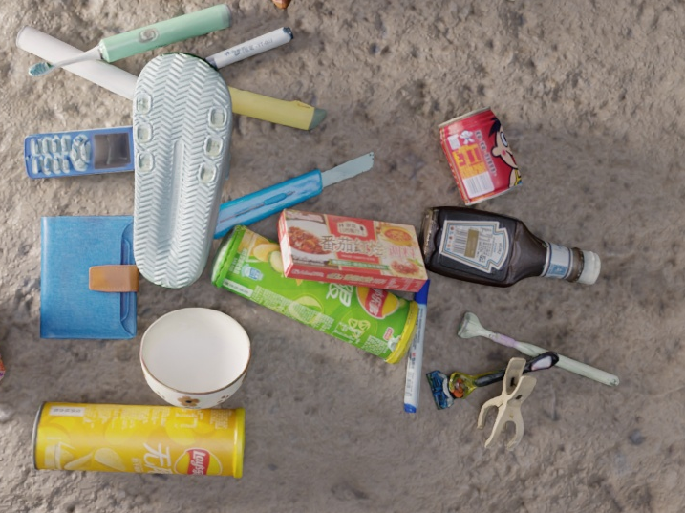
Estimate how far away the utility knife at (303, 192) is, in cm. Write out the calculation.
Edge pixels: (217, 222), (374, 153)
True span across the line of sight ≈ 18.6 cm
Span in pixels = √((374 - 217)² + (222 - 153)²) = 171 px
Focal length ≈ 880 px
Depth = focal length × true span / span in pixels = 880 × 18.6 / 171 = 95.7 cm
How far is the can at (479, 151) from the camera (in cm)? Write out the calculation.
Edge pixels: (462, 115), (494, 197)
True span across the line of sight ≈ 9.6 cm
Span in pixels = √((494 - 462)² + (197 - 115)²) = 88 px
Depth = focal length × true span / span in pixels = 880 × 9.6 / 88 = 96.0 cm
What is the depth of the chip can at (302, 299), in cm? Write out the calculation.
Edge pixels: (218, 251), (412, 337)
True span across the line of sight ≈ 22.5 cm
Span in pixels = √((412 - 218)² + (337 - 251)²) = 212 px
Depth = focal length × true span / span in pixels = 880 × 22.5 / 212 = 93.4 cm
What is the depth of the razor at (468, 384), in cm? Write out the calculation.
Edge pixels: (433, 399), (555, 352)
True span across the line of sight ≈ 14.2 cm
Span in pixels = √((555 - 433)² + (399 - 352)²) = 131 px
Depth = focal length × true span / span in pixels = 880 × 14.2 / 131 = 95.4 cm
